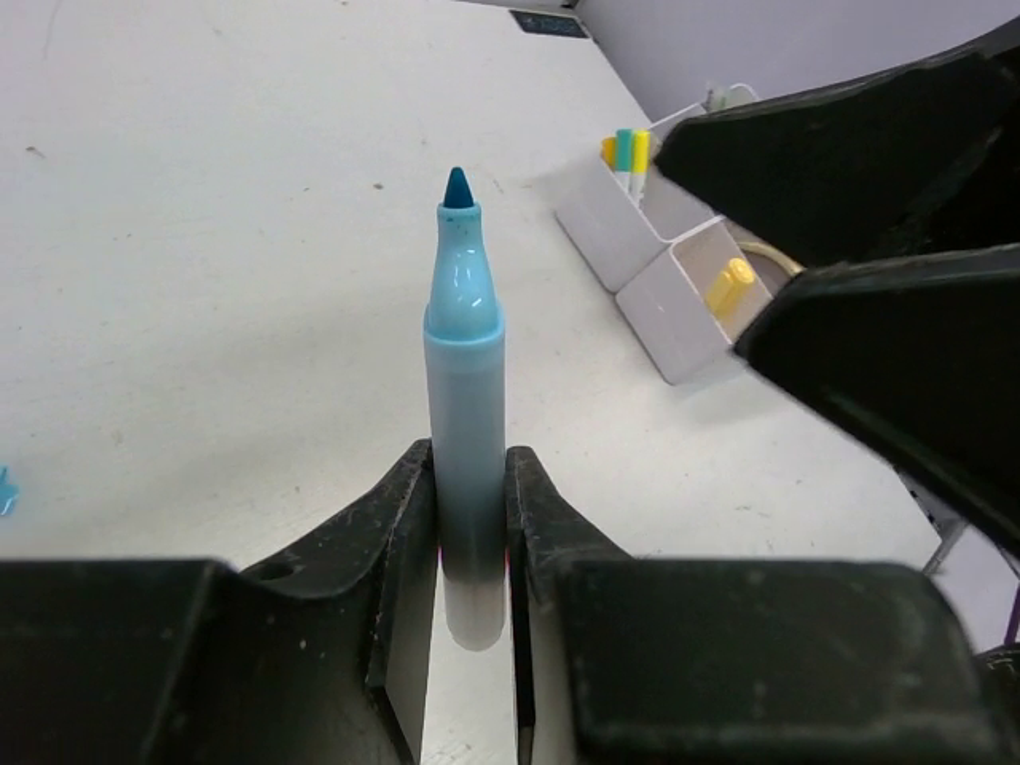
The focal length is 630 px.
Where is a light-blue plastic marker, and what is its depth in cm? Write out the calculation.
Location: (462, 314)
Edges: (431, 408), (504, 408)
Size in pixels = 504 − 431 = 73 px
Physical size ≈ 1.3 cm
Depth = focal length × physical size ÷ size in pixels = 630 × 1.3 ÷ 73 = 11.2 cm
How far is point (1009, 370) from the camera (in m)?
0.074
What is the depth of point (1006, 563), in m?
0.633
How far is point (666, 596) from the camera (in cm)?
3.3
